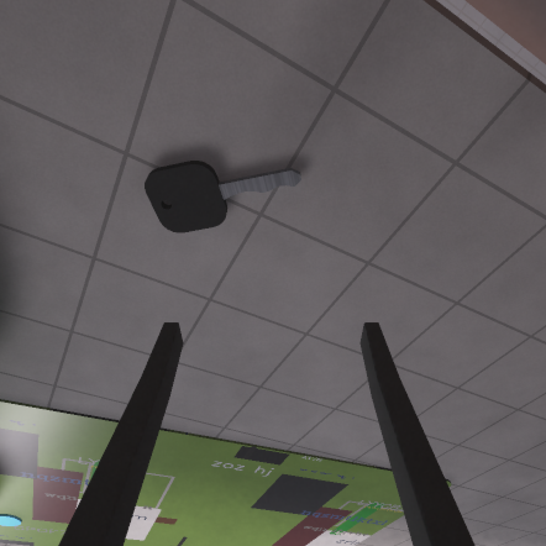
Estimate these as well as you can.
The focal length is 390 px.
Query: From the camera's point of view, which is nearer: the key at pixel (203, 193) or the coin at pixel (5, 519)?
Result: the key
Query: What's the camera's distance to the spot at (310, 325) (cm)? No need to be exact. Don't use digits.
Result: twenty centimetres
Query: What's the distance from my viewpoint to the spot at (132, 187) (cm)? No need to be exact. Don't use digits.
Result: fifteen centimetres
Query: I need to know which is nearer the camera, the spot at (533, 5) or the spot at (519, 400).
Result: the spot at (519, 400)
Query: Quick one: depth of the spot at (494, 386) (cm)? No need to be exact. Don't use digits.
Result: twenty-three centimetres
